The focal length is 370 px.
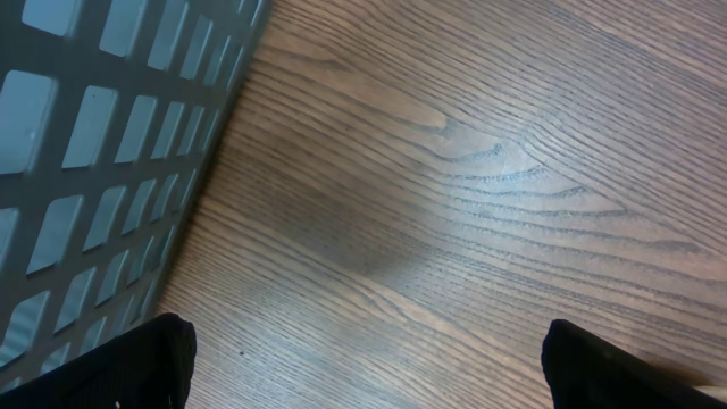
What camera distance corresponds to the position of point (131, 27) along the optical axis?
0.114m

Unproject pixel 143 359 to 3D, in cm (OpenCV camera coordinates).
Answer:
(-4.8, 3.3, 7.8)

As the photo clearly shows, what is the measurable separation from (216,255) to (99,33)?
18.6 cm

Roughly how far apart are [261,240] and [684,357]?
1.001 feet

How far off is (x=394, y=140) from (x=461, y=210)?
65mm

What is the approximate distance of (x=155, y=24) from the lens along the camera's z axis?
4.83 inches

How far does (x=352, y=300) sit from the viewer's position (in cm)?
26.4

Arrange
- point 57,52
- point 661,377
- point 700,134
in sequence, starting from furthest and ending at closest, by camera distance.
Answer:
point 700,134 → point 57,52 → point 661,377

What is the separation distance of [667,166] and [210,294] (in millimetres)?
325

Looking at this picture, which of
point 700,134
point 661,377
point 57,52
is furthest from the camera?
point 700,134

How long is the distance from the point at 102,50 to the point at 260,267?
18.2 centimetres

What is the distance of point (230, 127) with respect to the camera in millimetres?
252

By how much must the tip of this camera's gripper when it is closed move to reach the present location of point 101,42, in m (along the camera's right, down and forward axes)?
(-0.075, -0.081, 0.010)

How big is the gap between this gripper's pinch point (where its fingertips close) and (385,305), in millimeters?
172

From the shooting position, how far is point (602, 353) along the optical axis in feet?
0.240

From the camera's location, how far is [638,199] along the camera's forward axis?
240 millimetres

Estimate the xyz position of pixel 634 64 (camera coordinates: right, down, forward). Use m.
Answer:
(0.169, -0.089, 0.230)

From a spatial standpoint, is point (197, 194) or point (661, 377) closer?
point (661, 377)

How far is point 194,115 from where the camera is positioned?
0.187 meters

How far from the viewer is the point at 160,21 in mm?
125

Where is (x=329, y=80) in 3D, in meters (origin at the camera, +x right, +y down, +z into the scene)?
(-0.023, -0.083, 0.244)

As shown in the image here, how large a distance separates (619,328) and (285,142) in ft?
0.865

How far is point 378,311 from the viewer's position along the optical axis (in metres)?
0.263

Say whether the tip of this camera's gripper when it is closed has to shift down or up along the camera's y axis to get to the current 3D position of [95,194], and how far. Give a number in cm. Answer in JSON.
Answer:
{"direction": "up", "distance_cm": 3.8}

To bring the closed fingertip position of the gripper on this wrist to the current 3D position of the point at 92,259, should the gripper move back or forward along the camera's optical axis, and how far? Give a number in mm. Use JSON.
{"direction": "forward", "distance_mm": 54}

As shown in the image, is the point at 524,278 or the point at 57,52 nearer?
the point at 57,52

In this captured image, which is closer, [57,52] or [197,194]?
[57,52]
